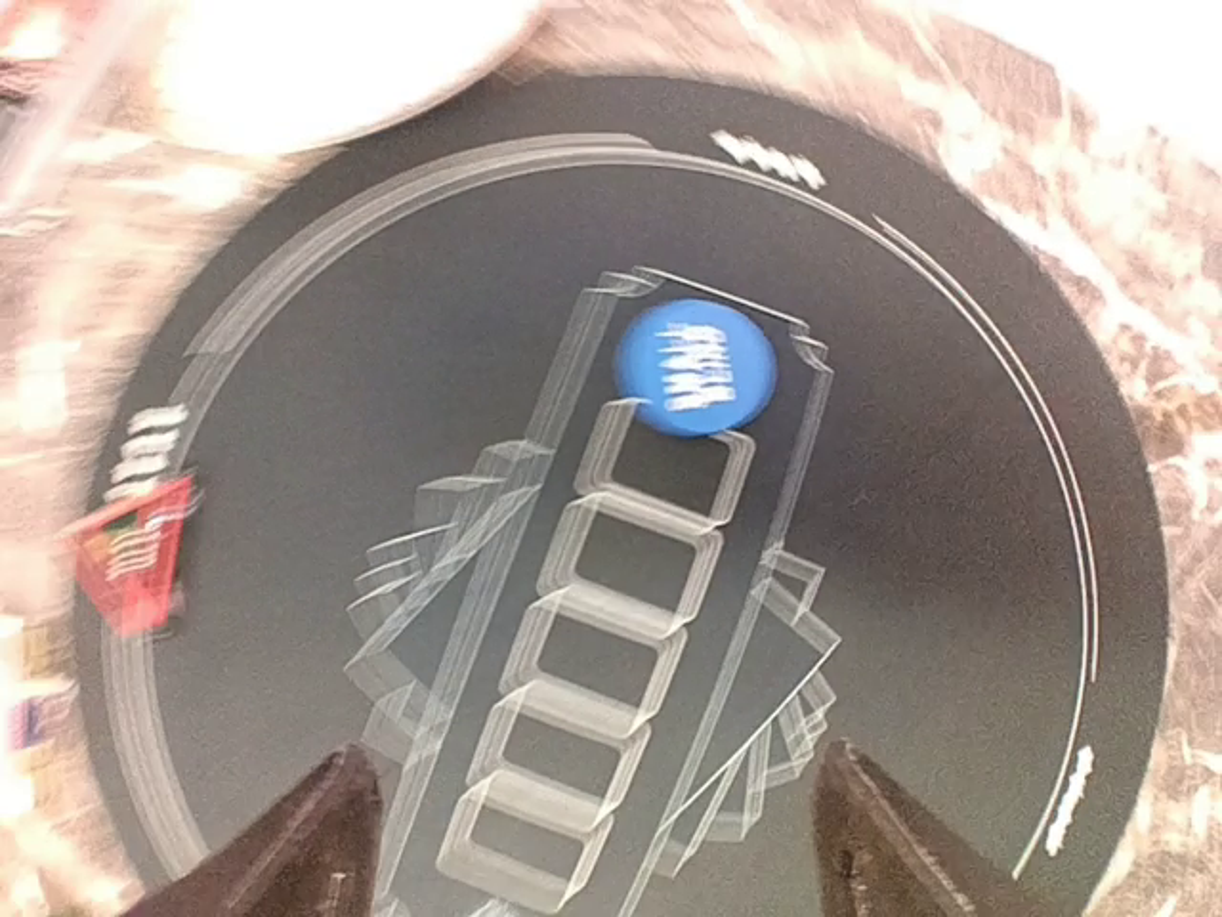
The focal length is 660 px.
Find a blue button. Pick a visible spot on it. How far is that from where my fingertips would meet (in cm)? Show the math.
Where the fingertips would meet: pixel (596, 791), depth ~ 9.4 cm
Blue button: pixel (694, 371), depth ~ 22.9 cm
Forward = object depth - fingertip depth = 22.9 - 9.4 = 13.5 cm
Right of the fingertips ~ 3.5 cm
Down from the fingertips ~ -8.3 cm
Straight-line distance = sqrt(forward**2 + right**2 + down**2) = sqrt(13.5**2 + 3.5**2 + (-8.3)**2) = 16.2 cm
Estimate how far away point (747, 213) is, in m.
0.244
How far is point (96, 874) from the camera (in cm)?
20.4
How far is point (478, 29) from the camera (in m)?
0.261
